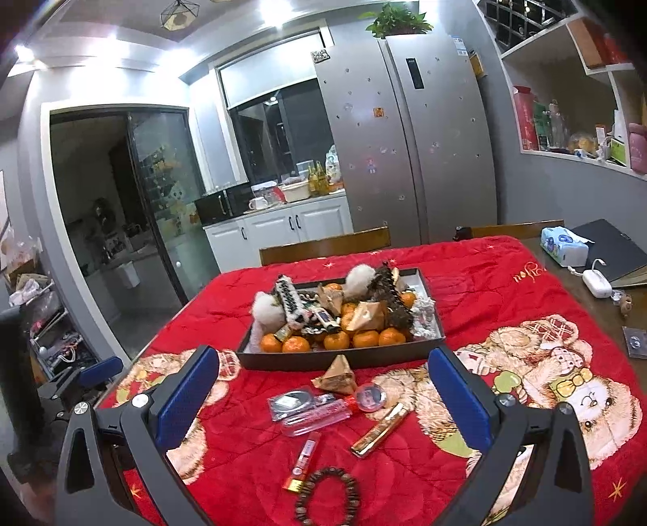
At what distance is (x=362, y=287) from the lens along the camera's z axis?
39.7cm

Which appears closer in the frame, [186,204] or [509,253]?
[509,253]

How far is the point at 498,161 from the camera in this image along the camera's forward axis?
3.435 ft

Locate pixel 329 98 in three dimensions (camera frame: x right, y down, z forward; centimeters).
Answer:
(3.1, -93.3, 108.2)

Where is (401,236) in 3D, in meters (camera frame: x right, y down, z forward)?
(0.443, -0.215, 1.362)

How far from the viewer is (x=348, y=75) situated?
99.7 cm

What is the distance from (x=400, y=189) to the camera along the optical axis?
124.4 centimetres

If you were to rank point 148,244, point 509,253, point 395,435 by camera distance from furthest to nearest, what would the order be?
point 148,244 > point 509,253 > point 395,435

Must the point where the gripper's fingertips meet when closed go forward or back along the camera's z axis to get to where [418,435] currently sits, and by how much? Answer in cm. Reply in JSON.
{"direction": "forward", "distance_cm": 8.3}

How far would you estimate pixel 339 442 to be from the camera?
0.231 meters

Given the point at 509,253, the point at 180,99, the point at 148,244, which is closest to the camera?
the point at 509,253

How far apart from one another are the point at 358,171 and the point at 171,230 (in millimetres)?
1569

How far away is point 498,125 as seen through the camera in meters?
0.903

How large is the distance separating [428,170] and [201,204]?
5.889 ft

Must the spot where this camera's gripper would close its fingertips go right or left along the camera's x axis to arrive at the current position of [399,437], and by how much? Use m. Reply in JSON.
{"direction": "right", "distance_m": 0.080}

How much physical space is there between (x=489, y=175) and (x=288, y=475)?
1.507 meters

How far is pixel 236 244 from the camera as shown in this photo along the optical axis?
2.045 metres

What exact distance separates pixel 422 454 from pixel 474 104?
4.893 feet

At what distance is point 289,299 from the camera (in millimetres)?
406

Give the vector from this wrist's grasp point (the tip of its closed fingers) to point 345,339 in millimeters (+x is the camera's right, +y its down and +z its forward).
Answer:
(31, 57, 220)

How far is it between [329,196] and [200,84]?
1.858 metres

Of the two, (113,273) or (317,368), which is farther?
(113,273)

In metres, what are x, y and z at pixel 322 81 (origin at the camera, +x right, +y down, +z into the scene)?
(-0.003, -1.030, 1.037)

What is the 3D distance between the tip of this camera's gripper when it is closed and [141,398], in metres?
0.094

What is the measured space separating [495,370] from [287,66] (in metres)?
2.445

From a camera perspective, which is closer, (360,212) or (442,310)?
(442,310)

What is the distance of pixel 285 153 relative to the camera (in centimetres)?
207.0
